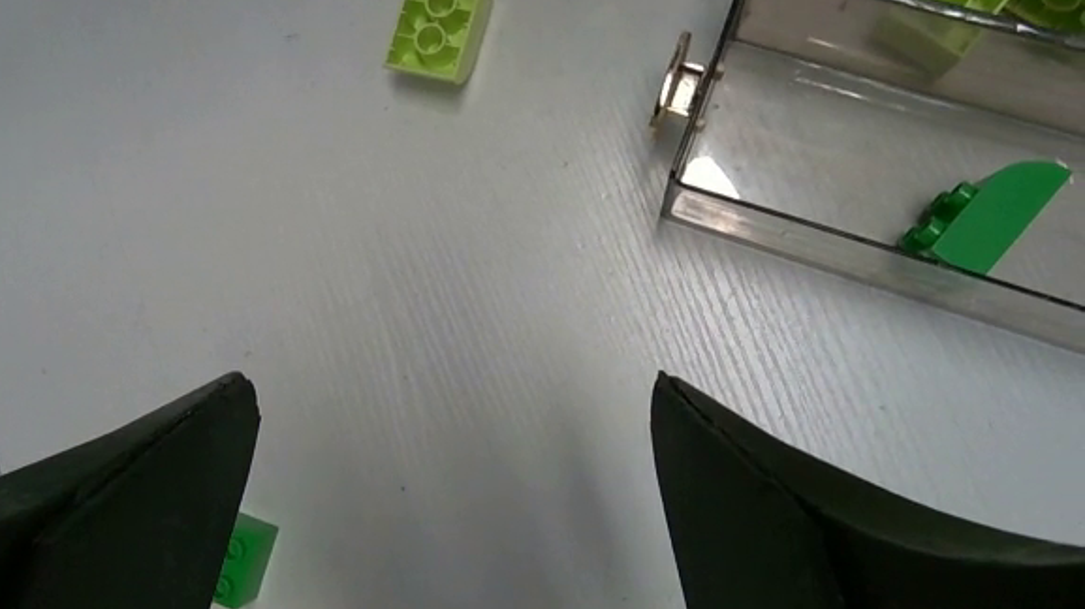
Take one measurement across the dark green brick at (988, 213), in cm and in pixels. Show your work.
Physical span ~ 2.5 cm
Edge pixels: (957, 185), (1016, 237)
Apparent span = sqrt((1016 - 957)**2 + (237 - 185)**2) = 79 px
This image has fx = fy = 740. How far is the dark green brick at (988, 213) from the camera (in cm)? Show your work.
Distance = focal length * physical span / apparent span = 740 * 2.5 / 79 = 23.4 cm
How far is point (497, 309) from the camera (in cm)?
30.7
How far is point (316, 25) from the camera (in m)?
0.33
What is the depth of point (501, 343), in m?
0.30
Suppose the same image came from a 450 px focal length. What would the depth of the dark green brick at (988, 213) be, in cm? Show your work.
Distance = focal length * physical span / apparent span = 450 * 2.5 / 79 = 14.2 cm
